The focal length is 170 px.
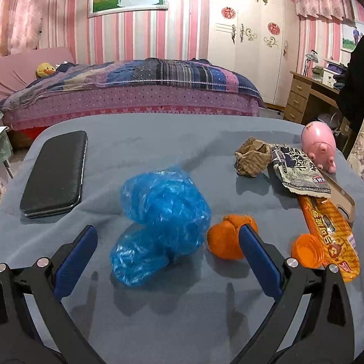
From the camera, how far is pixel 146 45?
212.2cm

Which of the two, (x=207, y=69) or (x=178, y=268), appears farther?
(x=207, y=69)

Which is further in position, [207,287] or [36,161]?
[36,161]

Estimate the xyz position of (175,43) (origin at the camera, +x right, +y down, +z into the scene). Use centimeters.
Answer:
(-5.9, -225.5, 216.0)

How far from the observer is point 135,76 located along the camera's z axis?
900 millimetres

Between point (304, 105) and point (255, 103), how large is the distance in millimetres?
1208

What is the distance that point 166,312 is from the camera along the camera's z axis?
0.10m

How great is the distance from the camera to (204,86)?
943mm

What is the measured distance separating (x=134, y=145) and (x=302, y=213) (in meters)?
0.24

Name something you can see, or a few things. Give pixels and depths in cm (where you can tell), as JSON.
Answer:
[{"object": "crumpled blue plastic bag", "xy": [161, 218], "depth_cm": 10.5}, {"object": "orange peel", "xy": [226, 238], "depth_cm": 12.8}, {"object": "black wallet", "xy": [55, 173], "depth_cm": 16.7}, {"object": "grey tablecloth", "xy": [155, 140], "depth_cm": 24.6}, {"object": "patterned wrapper", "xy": [295, 168], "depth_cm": 20.8}, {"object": "orange snack wrapper", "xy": [332, 226]}]

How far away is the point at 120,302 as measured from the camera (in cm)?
9.8

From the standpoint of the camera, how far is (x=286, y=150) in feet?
0.73

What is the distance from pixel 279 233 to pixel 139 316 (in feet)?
0.49

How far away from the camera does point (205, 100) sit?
39.41 inches

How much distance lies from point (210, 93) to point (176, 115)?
793mm

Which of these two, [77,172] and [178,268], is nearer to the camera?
[178,268]

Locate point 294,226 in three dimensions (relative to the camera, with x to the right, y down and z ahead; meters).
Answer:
(0.128, 0.051, 0.160)

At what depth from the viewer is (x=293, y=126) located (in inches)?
13.96
